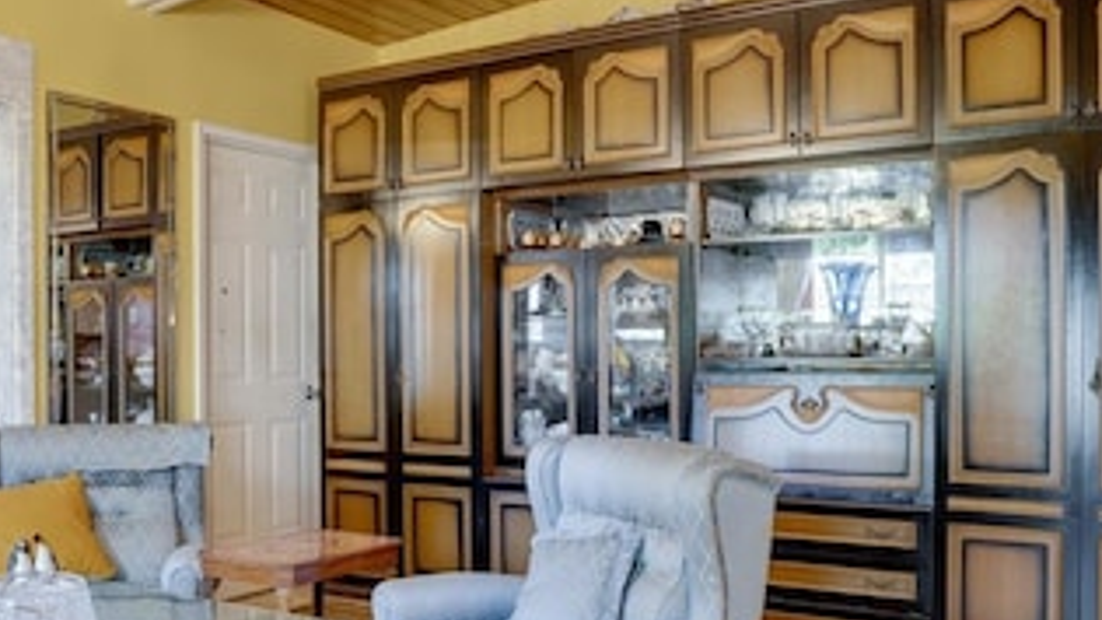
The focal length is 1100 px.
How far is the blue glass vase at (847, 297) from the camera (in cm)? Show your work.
Edge pixels: (847, 258), (847, 328)
True size ≈ 29.3 cm
Apparent size = 328 - 258 = 70 px
Distance = focal length · true size / apparent size = 1100 · 29.3 / 70 = 460.4 cm
